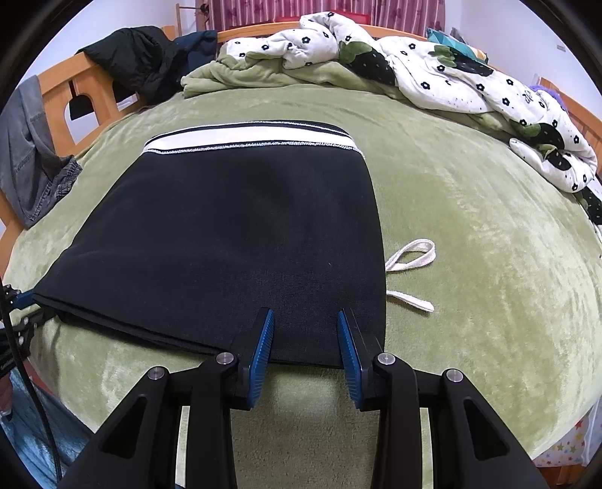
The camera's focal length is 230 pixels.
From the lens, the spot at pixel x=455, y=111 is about 449 mm away.
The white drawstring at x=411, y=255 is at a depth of 197 mm.
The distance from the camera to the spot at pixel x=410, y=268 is 189 mm.
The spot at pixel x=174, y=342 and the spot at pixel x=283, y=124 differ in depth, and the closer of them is the spot at pixel x=174, y=342.
